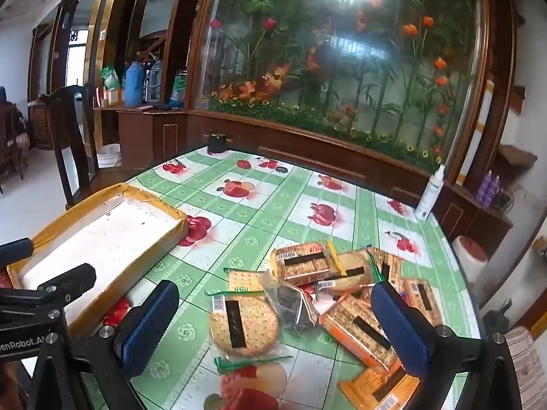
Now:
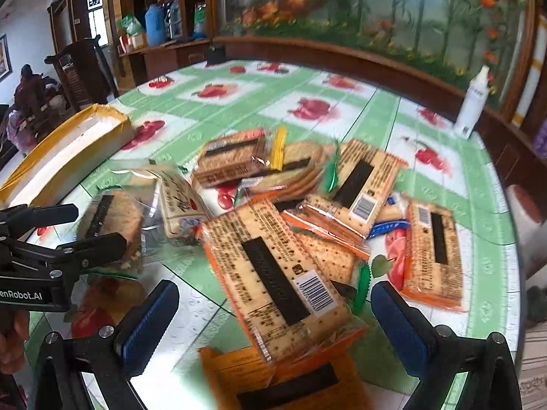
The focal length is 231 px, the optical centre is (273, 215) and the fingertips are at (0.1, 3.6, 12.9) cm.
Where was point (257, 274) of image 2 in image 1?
[365, 333]
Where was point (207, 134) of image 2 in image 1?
[262, 240]
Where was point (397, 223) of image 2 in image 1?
[402, 294]
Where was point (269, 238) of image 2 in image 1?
[362, 315]
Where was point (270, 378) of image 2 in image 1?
[382, 380]
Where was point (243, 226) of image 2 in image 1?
[347, 311]
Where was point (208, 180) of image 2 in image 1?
[295, 283]
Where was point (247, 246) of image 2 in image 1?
[355, 321]
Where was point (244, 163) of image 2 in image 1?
[324, 272]
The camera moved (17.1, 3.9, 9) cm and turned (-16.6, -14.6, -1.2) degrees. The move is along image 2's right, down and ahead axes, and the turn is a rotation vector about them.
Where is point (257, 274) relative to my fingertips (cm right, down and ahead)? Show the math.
In image 1: (365, 333)
Lens distortion: too large to triangulate
Depth by eye: about 13.2 cm
Right of the camera: about -1.0 cm
Down from the camera: about 3.5 cm
Offset = (right, down, depth) - fingertips = (-1.0, 3.5, 13.2) - (0.1, 3.6, 12.9) = (-1.1, -0.1, 0.3) cm
Between the fingers? yes
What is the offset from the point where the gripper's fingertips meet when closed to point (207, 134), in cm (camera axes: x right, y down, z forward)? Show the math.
In image 1: (262, 240)
Lens distortion: small
Without the rotation = (262, 240) rotated by (16.6, 14.6, 1.2) degrees = (322, 172)
Disparity in x = 322 - 207 = 115 px
Pixels from centre = 322 - 273 = 49 px
Depth = (focal length * move right - pixels from centre * move ahead) / disparity = (231 * 17.1 - 49 * 9) / 115 = (3950.1 - 441) / 115 = 3509.1 / 115 = 30.5 cm
Right of the camera: about -9.4 cm
Down from the camera: about -11.4 cm
Offset = (right, down, depth) - fingertips = (-9.4, -11.4, 30.5) - (0.1, 3.6, 12.9) = (-9.5, -15.0, 17.6) cm
Between the fingers? no
